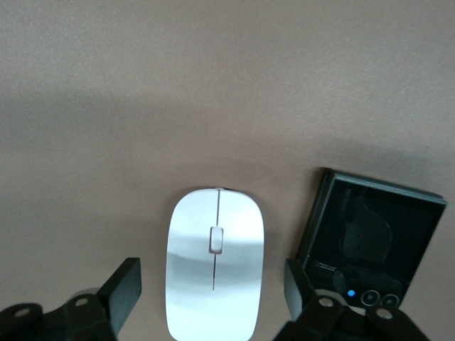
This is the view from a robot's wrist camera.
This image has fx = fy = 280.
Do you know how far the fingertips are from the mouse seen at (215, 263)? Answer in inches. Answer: 0.6 in
